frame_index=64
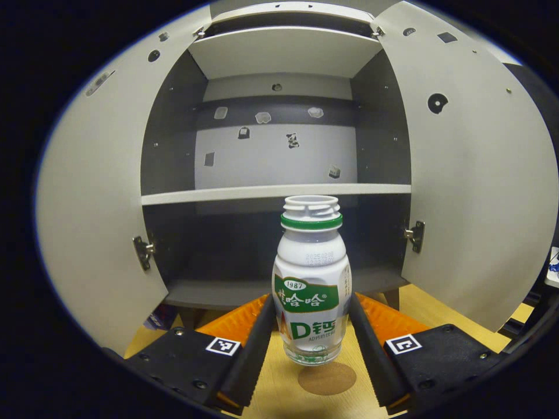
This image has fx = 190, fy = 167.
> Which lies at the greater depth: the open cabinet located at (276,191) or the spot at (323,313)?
The open cabinet located at (276,191)
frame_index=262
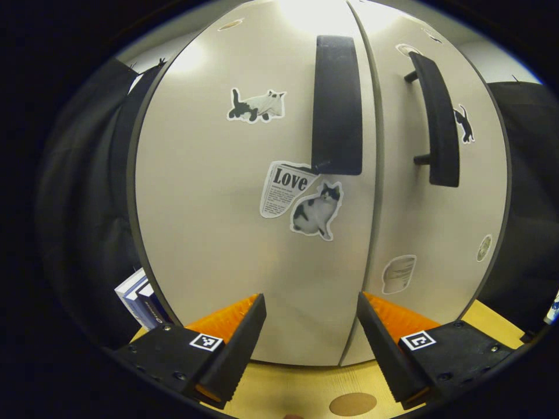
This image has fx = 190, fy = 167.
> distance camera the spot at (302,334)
~20.6 cm
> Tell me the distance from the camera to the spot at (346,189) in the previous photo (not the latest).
~24.7 cm
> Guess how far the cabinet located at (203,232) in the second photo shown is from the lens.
~16.7 cm
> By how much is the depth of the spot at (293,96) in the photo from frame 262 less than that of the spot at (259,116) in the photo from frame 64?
35.8 cm
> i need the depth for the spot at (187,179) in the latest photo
~15.8 cm
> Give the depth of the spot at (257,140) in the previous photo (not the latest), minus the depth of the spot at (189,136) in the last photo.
35.7 cm
